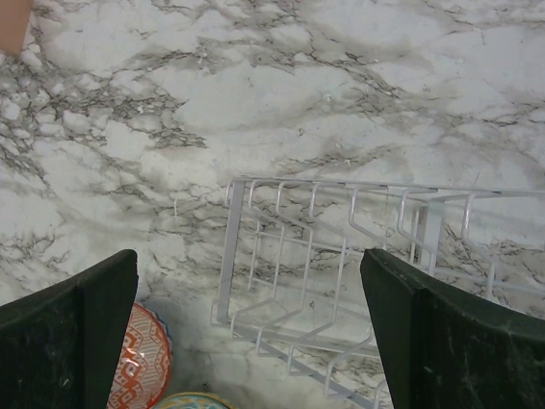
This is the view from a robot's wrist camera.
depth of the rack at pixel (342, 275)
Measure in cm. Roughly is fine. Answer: Around 39 centimeters.
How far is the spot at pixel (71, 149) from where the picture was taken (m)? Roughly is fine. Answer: The camera is 0.44 meters from the spot at pixel (71, 149).
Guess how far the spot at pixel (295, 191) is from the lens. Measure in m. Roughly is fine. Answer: I'd say 0.40 meters.
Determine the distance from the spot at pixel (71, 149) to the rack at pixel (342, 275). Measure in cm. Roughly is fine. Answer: About 34 centimeters.
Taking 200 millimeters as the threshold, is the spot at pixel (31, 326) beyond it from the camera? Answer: no
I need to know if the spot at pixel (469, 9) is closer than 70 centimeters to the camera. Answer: yes
